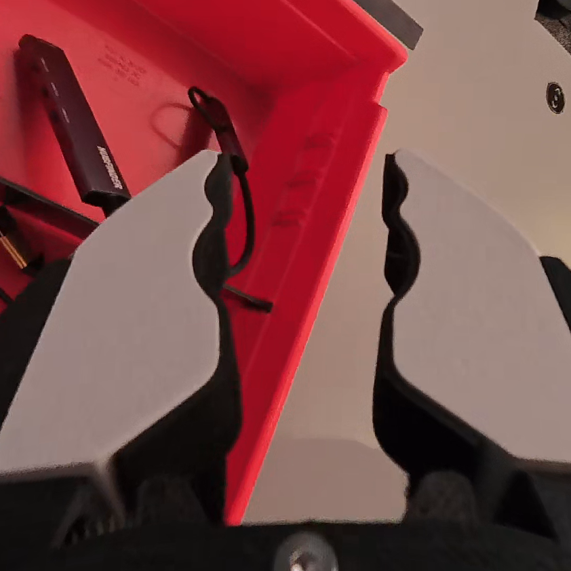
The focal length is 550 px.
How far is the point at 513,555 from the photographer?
0.182 ft

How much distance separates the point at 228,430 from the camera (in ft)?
0.267

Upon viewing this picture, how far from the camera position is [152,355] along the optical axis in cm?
8.0

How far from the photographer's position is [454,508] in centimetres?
6.2

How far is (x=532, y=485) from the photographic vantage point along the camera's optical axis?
6.5 centimetres

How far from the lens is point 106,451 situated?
0.070 metres

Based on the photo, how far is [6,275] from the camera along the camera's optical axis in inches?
10.66

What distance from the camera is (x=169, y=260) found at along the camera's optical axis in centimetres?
9.5

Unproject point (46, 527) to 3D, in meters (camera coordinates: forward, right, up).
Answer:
(0.064, -0.025, -0.024)

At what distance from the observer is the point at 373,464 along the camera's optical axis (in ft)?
1.321
